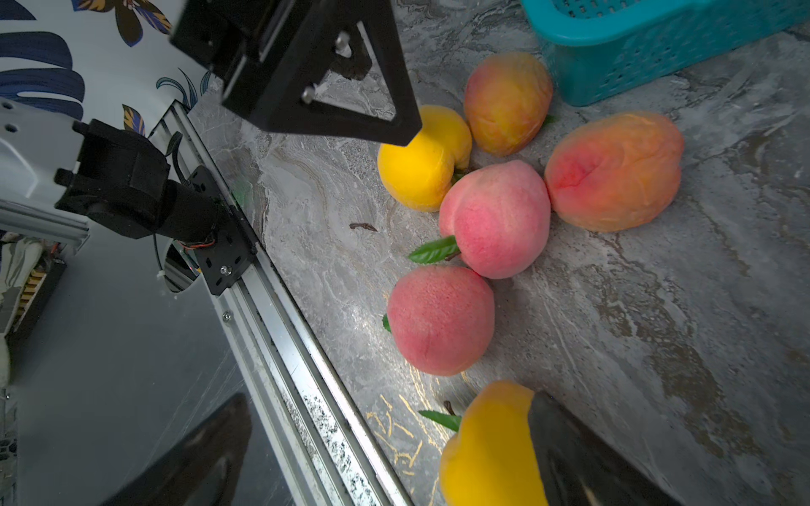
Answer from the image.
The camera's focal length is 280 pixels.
### Shift needed to aim at the teal basket at column 642, row 48, excluding any forward motion (centimetres)? Number only. Use signs: + is left and down.
[-15.5, -11.3]

### Shift needed to aim at the orange-yellow peach at column 614, row 164, excluding any forward motion (centimetres)? Number only. Count left and down as positive.
[-12.5, -5.6]

### gripper axis vs the orange-pink peach at column 443, row 299: inside 5 cm? Answer yes or no.
yes

